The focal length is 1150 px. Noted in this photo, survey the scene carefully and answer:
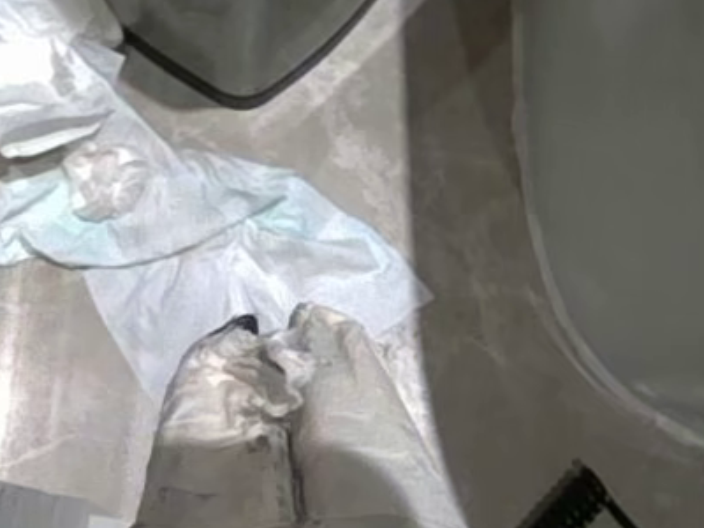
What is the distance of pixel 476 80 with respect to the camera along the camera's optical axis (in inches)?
30.24

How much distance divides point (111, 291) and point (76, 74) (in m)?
0.13

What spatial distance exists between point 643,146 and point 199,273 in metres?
0.25

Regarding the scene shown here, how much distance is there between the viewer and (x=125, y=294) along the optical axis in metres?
0.67

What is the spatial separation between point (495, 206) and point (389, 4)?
0.478 feet

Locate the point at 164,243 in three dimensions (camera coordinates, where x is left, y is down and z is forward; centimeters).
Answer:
(10.8, -1.3, 67.8)

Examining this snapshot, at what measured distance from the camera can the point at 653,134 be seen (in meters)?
0.63

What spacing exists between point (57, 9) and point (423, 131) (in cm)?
23.6

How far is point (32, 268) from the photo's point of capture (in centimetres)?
67.1

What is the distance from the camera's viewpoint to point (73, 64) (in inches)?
26.64

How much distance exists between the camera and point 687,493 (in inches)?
28.58

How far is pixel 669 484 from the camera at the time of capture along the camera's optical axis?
72.6 cm

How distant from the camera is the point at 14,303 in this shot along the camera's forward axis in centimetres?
66.3

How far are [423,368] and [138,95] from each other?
0.24 meters

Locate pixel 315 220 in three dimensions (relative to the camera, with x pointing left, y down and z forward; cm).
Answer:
(2.1, -2.6, 70.9)

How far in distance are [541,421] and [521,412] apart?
0.042 feet

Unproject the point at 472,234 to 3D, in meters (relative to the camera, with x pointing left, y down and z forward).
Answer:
(-0.074, -0.017, 0.742)

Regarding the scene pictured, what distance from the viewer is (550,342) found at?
734mm
